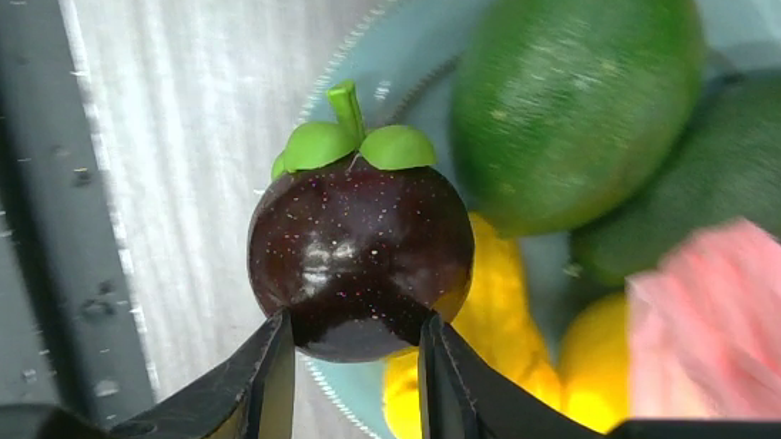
Q: After rotating the image 180 degrees, would the dark round fruit at [362, 248] be shown lower than the yellow fruit at [495, 324]?
A: yes
Q: Measuring horizontal pixel position from the image's left edge, is the dark round fruit at [362, 248] farther from that edge than the yellow fruit at [495, 324]?
A: no
Q: Would a gripper entering from the right border of the photo reach the plate at [764, 23] sooner than one entering from the left border?
A: yes
Q: Which has less clearance from the photo's bottom edge, the yellow fruit at [495, 324] or the dark round fruit at [362, 248]?
A: the yellow fruit
Q: After swapping the dark round fruit at [362, 248] with the yellow fruit at [495, 324], is the dark round fruit at [362, 248] on the right or left side of the yellow fruit at [495, 324], as seen by the camera?
A: right
